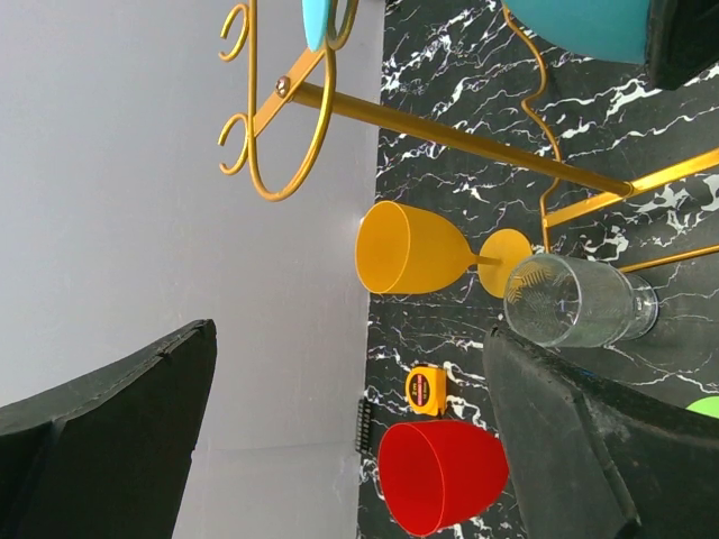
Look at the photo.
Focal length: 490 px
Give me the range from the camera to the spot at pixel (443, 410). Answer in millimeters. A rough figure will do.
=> Approx. 578 millimetres
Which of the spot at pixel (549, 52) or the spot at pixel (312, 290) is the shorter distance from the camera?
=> The spot at pixel (549, 52)
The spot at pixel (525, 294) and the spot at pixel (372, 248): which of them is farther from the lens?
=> The spot at pixel (372, 248)
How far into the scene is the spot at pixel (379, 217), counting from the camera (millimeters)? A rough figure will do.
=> Approx. 456 millimetres
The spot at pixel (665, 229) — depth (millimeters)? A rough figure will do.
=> Approx. 391 millimetres
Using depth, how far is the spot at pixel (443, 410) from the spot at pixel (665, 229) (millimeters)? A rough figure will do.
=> Approx. 311 millimetres
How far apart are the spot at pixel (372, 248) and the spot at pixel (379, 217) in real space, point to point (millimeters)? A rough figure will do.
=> Approx. 33 millimetres
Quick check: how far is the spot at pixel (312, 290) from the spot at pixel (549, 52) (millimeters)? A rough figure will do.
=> Approx. 416 millimetres
